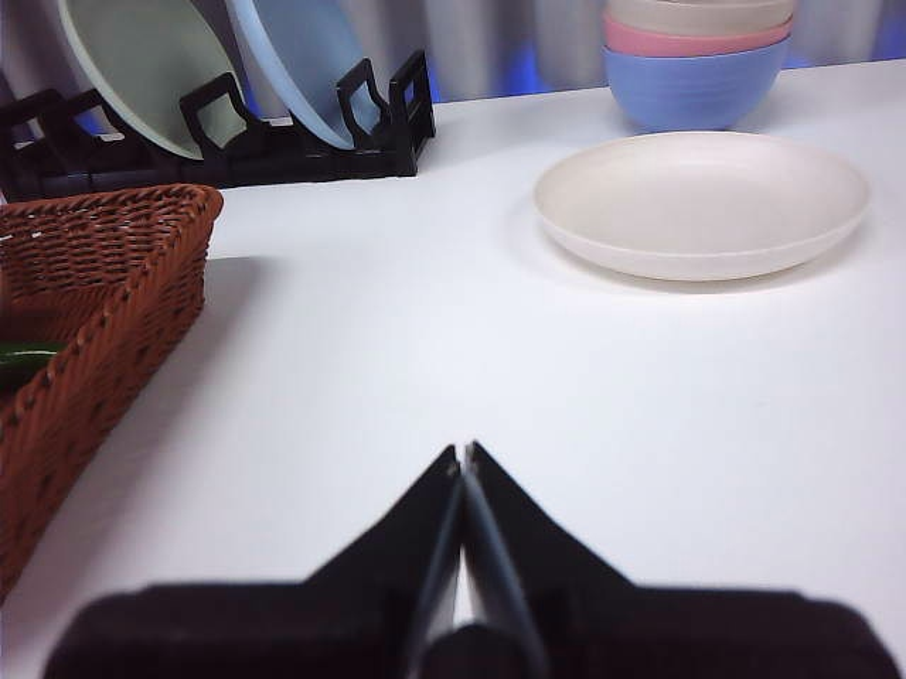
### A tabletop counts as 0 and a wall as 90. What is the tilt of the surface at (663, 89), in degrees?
73

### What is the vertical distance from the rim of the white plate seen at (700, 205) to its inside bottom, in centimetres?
2.3

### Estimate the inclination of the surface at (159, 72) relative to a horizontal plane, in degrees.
67

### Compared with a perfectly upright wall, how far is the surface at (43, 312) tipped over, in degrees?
90

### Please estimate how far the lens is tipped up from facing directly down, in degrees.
56

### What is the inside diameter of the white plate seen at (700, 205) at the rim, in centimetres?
19.2

